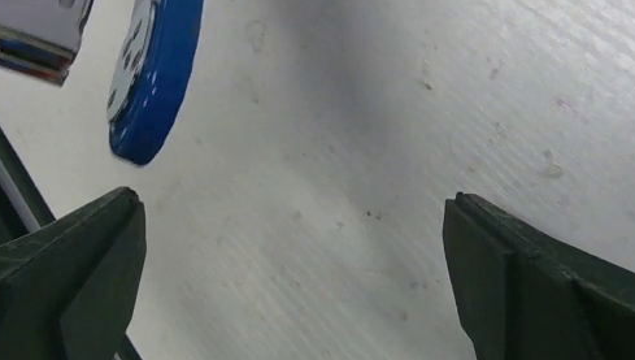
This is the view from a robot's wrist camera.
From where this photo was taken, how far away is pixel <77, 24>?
10.7cm.
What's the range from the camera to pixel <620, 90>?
15.1cm.
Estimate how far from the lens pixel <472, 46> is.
17.1cm.
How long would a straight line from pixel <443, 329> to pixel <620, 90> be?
8.7cm.
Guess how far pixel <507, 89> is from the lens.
16.7cm.
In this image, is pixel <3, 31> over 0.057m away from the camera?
Yes.
